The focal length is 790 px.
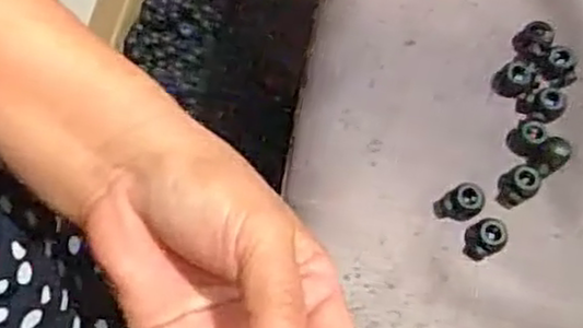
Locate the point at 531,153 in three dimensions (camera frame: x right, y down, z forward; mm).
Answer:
(113, -5, 371)

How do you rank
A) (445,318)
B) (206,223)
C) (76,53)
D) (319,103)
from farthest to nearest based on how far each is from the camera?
(319,103), (445,318), (76,53), (206,223)

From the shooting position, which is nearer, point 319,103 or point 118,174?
point 118,174

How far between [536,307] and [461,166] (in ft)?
0.238

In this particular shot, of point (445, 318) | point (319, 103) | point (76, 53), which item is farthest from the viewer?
point (319, 103)

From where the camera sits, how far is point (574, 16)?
399 millimetres

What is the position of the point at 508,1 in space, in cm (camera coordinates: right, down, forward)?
(11.1, -8.3, 40.2)

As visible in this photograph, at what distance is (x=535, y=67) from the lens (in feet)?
1.263

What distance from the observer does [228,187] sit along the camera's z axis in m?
0.273

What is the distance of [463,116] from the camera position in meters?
0.380

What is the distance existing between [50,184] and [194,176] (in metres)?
0.059

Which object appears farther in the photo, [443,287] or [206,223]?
[443,287]

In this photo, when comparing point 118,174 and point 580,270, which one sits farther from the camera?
point 580,270

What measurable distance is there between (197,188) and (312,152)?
10.6cm

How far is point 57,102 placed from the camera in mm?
295

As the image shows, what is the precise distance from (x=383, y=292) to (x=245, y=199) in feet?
0.342

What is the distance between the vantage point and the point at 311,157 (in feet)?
1.208

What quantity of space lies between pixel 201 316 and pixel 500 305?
13.5 centimetres

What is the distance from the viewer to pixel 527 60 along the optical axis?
0.387 meters

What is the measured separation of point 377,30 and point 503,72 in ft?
0.215

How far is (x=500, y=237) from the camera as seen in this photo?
1.150ft

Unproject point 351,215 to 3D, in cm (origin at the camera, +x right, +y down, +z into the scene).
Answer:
(2.7, 2.4, 35.7)

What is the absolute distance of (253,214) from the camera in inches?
10.60
